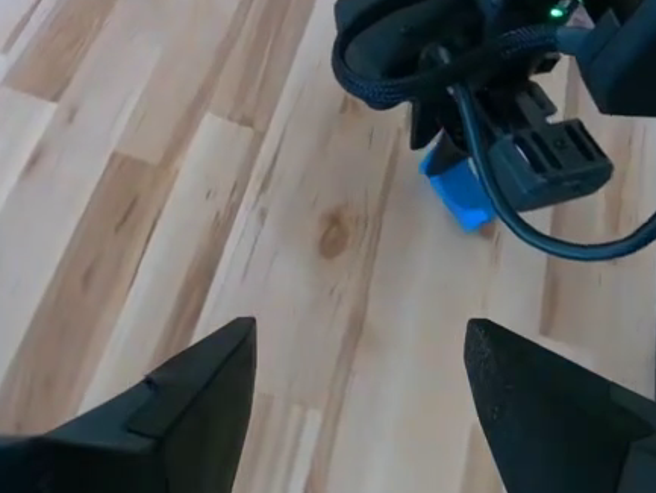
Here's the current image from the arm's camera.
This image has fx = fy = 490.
Input: is point (178, 188) behind point (249, 463) depth-wise
(A) Yes
(B) No
Output: A
Input: Which one is more in the foreground, point (488, 55) or point (97, 214)?
(A) point (488, 55)
(B) point (97, 214)
Output: A
Input: How far does the camera sit from point (338, 483)?
(A) 28cm
(B) 18cm
Output: A
Input: Camera-to-point (174, 335) range?
(A) 55cm
(B) 104cm
(C) 29cm
(D) 15cm
Output: C
Input: Give the depth of point (417, 413) relative to the camera.
(A) 20cm
(B) 30cm
Output: B
